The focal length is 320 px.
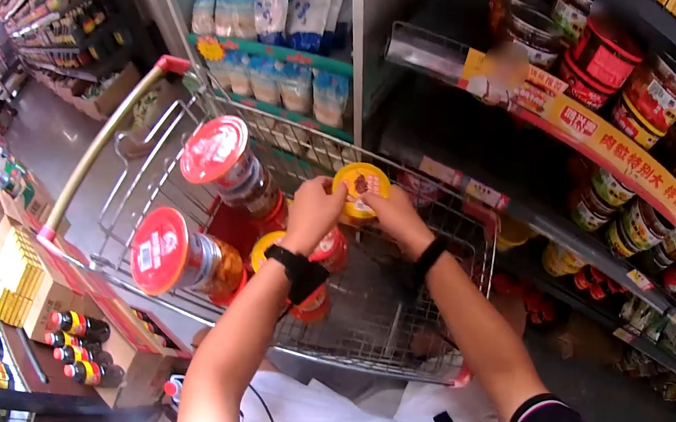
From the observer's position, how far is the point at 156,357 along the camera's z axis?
833 mm

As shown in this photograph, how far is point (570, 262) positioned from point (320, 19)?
0.82 meters

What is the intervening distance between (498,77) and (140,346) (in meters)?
1.12

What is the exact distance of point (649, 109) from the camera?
0.929 feet

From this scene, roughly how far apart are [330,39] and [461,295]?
598 mm

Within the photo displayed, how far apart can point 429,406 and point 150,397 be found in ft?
3.14

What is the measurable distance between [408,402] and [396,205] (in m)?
0.44

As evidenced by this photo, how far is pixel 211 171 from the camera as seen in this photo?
1.660ft

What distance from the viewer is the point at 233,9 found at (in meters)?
0.67

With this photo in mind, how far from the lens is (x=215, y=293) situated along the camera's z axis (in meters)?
0.53

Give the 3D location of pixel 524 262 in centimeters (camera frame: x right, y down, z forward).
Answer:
(56.8, 15.1, 84.0)

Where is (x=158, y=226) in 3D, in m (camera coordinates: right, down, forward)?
(-0.294, 0.020, 0.458)

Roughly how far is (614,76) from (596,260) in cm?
46.4

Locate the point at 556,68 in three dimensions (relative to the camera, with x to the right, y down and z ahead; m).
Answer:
(0.355, -0.249, 0.397)

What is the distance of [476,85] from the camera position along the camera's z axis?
446mm

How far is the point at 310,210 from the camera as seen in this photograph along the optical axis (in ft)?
1.48

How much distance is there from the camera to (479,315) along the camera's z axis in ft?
1.25

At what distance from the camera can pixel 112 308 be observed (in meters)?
0.86
